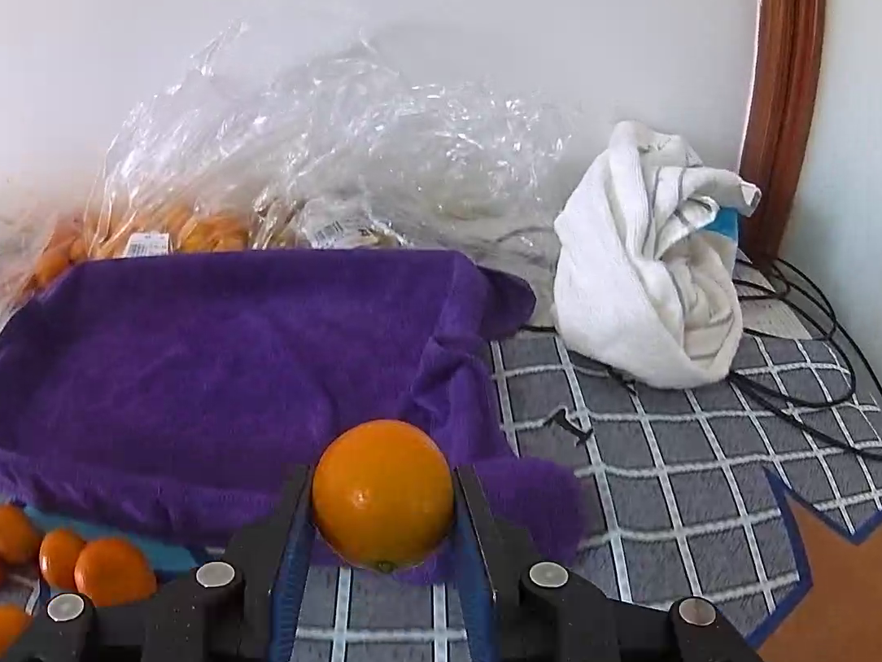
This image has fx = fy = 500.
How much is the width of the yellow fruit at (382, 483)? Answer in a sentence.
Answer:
To grasp the yellow fruit at (382, 483), the gripper must open about 1.1 inches.
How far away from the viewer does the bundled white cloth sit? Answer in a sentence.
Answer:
From the viewpoint of this photo, the bundled white cloth is 10.0 inches away.
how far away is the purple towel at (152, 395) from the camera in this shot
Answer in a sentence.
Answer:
In camera coordinates, the purple towel at (152, 395) has a depth of 11.9 inches.
